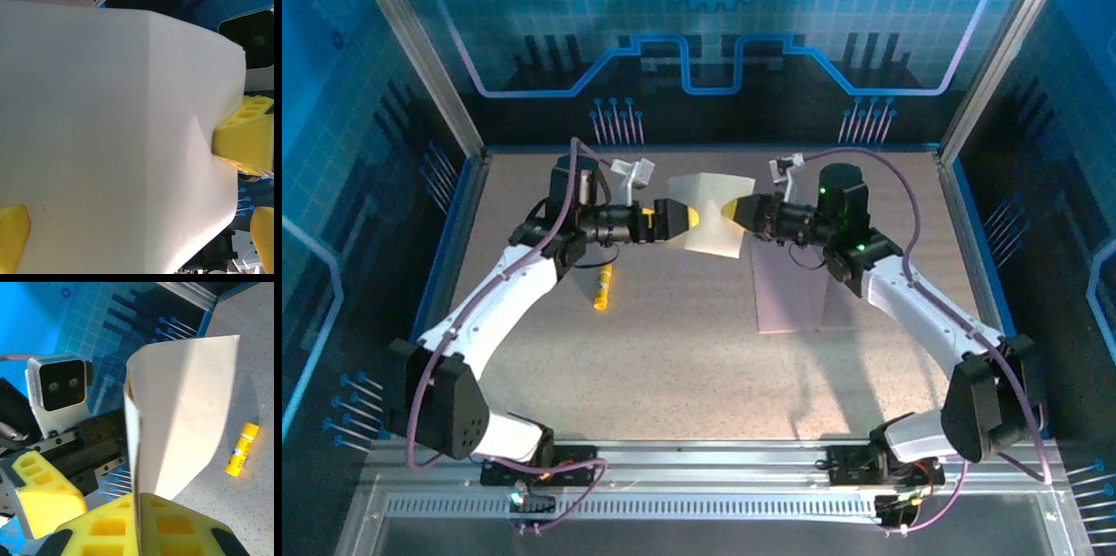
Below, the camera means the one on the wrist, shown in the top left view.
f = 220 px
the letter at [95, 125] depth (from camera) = 9 centimetres
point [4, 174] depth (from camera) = 9 centimetres
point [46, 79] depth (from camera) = 9 centimetres
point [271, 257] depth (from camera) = 8 centimetres
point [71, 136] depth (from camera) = 9 centimetres
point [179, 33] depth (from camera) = 10 centimetres
